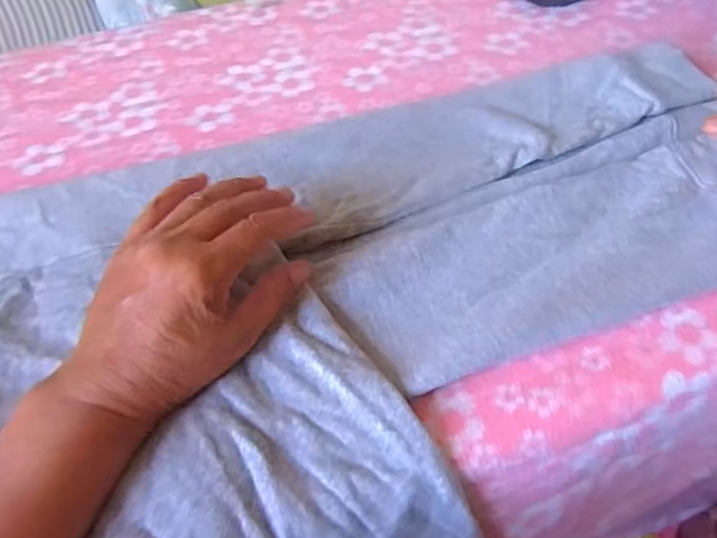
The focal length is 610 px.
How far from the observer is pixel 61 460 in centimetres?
30.0

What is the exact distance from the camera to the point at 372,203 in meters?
0.44

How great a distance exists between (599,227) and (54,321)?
34.2 centimetres

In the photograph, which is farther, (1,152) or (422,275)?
(1,152)

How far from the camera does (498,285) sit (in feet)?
1.21

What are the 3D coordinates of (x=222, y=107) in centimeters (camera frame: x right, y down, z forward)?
(-12.3, -15.0, 57.6)

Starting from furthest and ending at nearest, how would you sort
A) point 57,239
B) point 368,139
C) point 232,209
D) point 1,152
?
point 1,152
point 368,139
point 57,239
point 232,209

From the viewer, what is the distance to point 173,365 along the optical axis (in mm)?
320

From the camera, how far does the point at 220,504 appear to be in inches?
11.93

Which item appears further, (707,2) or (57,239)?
(707,2)

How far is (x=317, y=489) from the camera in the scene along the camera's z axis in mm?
310

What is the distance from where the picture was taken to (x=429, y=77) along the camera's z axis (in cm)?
56.1

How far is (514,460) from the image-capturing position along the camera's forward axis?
32.0 cm

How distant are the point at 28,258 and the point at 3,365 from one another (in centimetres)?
8.4

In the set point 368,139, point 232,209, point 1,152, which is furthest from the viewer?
point 1,152

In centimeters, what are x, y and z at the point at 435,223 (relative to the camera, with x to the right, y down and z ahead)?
(5.3, -3.1, 40.8)

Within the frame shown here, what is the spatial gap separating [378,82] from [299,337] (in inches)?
11.99

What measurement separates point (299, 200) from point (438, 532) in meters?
0.24

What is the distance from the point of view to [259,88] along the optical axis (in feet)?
1.94

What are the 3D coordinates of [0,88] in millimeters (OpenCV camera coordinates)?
(-359, -185, 655)

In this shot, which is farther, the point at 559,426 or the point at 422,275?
the point at 422,275

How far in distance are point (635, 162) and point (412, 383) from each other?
232 millimetres

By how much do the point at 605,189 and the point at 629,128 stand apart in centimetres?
6.7
